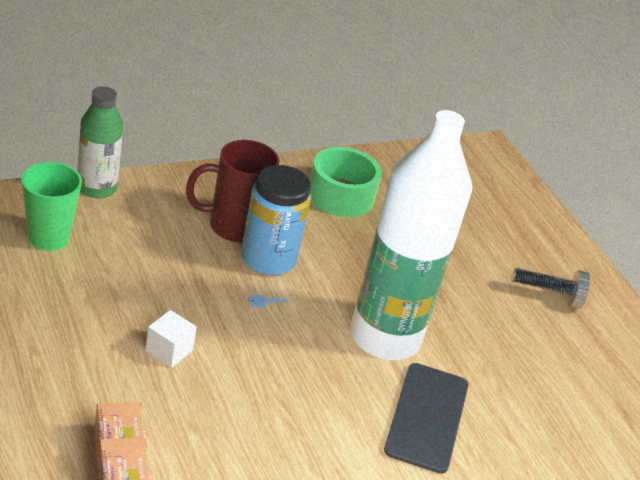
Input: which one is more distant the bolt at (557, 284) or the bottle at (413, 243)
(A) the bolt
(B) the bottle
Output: A
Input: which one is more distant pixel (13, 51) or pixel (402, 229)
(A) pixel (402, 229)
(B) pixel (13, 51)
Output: B
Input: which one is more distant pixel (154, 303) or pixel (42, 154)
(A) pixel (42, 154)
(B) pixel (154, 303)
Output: A
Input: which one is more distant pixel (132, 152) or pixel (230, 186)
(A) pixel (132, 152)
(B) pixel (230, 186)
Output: A
